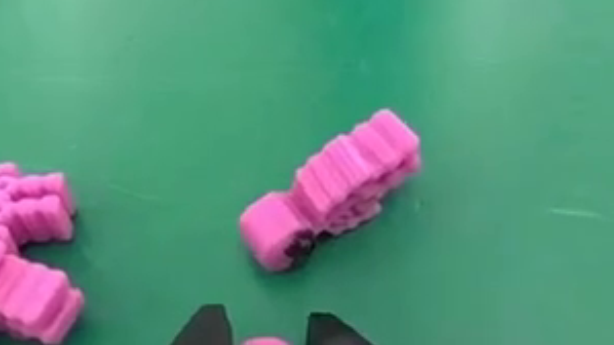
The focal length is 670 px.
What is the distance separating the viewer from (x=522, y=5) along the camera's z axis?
137mm

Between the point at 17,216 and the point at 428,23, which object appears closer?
the point at 17,216

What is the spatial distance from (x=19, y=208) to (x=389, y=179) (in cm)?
6.2

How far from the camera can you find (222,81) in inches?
5.18

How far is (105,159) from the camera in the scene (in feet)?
0.408

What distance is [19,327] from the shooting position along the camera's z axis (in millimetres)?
100

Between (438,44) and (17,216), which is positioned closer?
(17,216)

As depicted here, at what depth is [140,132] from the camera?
0.127 meters

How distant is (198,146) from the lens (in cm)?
12.5

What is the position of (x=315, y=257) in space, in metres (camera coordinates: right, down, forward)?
(0.001, 0.015, 0.114)

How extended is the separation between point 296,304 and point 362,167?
0.081ft

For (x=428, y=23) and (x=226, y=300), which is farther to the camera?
(x=428, y=23)

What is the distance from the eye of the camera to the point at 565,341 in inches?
4.18

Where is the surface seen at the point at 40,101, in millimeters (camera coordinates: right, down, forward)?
(-54, -15, 131)

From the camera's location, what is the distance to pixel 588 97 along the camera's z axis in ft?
0.414

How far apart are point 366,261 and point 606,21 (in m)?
0.065

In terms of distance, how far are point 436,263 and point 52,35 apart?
0.299 ft

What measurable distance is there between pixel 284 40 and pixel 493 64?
0.039 m

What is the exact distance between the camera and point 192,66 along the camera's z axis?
13.4 cm

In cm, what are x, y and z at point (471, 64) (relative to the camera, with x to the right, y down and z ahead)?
(3.0, -2.0, 13.1)
